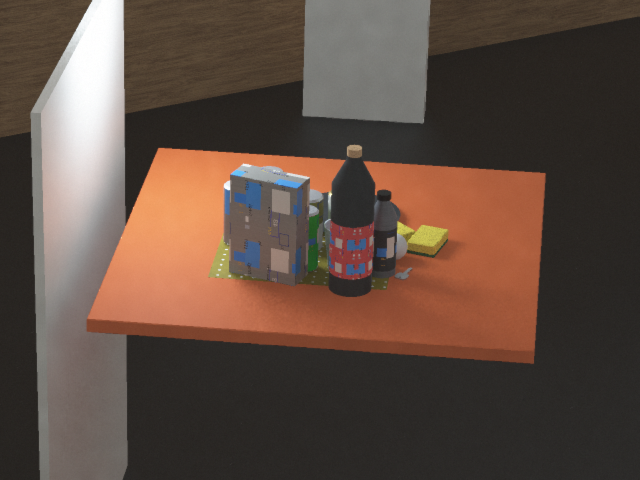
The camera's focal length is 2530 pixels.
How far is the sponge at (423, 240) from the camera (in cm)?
534.9
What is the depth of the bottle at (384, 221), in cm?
540.9
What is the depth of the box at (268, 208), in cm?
529.0
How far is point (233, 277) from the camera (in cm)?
520.8
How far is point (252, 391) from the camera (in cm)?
654.7
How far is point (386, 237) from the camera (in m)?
5.184
